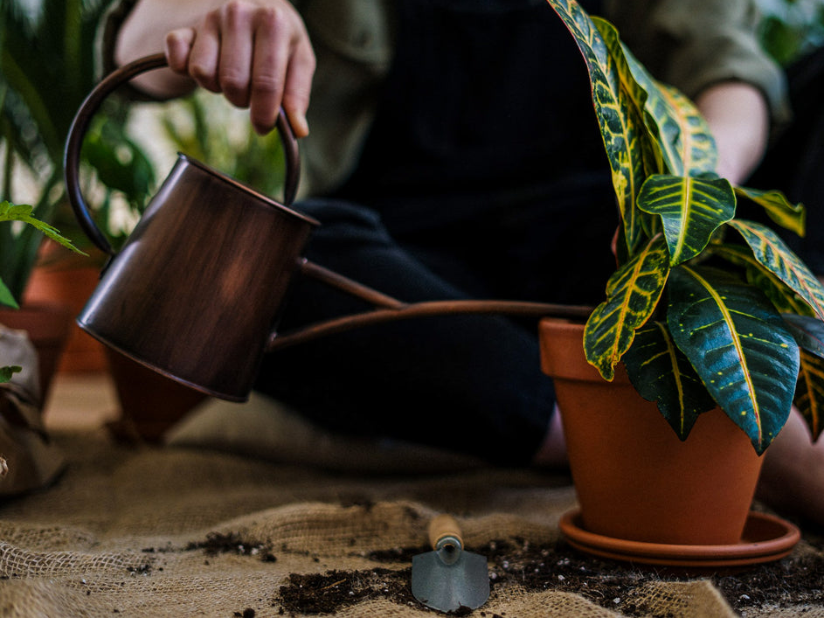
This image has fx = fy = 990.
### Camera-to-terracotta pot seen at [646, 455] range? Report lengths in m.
0.701m.

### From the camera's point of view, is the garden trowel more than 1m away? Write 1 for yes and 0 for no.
0

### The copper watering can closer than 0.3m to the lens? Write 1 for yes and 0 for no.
0

